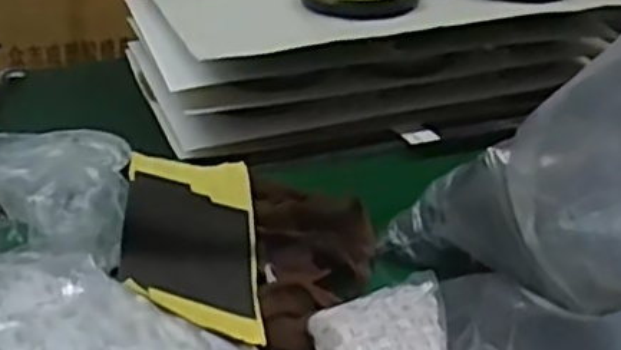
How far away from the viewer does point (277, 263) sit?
620 mm

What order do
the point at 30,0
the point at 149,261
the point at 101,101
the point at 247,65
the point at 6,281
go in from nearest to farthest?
the point at 6,281 < the point at 149,261 < the point at 247,65 < the point at 101,101 < the point at 30,0

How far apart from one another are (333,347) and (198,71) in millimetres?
339

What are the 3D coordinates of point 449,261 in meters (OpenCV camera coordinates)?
(0.108, 0.067, 0.648)

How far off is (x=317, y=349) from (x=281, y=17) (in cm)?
42.0

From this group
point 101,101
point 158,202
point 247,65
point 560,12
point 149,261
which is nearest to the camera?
point 149,261

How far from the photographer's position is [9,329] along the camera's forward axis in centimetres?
47.3

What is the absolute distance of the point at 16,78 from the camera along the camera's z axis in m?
1.006

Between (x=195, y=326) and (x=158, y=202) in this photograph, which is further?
(x=158, y=202)

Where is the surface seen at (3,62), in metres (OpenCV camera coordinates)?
(-0.908, -0.332, 2.518)

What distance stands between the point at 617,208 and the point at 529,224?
57 millimetres

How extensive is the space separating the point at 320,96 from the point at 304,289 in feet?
1.027

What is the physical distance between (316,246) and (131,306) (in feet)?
0.659

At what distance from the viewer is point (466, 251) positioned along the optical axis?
624 millimetres

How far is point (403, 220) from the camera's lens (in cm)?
68.8

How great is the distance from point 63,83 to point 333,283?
1286 mm

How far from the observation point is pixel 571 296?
53.4 cm

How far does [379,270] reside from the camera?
27.97 inches

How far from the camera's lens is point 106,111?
1.757 m

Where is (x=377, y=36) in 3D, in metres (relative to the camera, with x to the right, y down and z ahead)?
(0.070, -0.144, 0.881)

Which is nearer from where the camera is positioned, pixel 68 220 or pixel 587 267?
pixel 587 267

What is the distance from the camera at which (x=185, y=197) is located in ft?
2.126
